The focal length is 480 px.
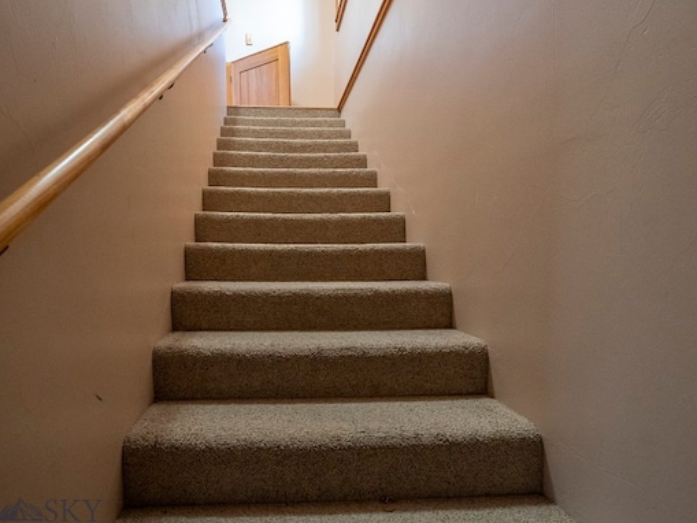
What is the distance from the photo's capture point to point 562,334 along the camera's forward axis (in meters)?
1.06

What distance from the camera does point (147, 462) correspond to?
1136 mm

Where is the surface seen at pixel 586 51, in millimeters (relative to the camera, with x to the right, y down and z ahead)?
(495, -436, 958)

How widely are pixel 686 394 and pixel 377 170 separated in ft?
7.31

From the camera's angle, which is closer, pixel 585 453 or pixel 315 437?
pixel 585 453

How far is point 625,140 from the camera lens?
2.77 feet

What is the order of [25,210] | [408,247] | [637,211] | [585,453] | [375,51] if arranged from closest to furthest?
[25,210] → [637,211] → [585,453] → [408,247] → [375,51]

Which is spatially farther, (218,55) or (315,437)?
(218,55)

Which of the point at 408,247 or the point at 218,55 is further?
the point at 218,55

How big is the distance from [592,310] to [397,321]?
2.72 feet

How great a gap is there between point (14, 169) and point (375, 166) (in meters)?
2.30

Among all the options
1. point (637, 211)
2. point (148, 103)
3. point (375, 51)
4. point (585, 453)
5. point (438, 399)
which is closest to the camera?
point (637, 211)

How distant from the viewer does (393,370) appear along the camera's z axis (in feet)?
4.72

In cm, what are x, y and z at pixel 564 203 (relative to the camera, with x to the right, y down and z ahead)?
(48, -13, 104)

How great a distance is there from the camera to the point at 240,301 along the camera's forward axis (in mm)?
1671

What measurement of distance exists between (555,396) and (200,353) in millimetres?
970

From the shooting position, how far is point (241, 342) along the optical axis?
1.47m

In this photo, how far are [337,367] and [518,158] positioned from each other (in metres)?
0.79

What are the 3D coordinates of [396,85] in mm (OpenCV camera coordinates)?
(259, -941, 2524)

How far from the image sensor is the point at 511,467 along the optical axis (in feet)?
3.81

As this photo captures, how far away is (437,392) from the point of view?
145cm

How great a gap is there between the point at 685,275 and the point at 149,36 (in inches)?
57.7

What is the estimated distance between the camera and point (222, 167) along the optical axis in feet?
9.20
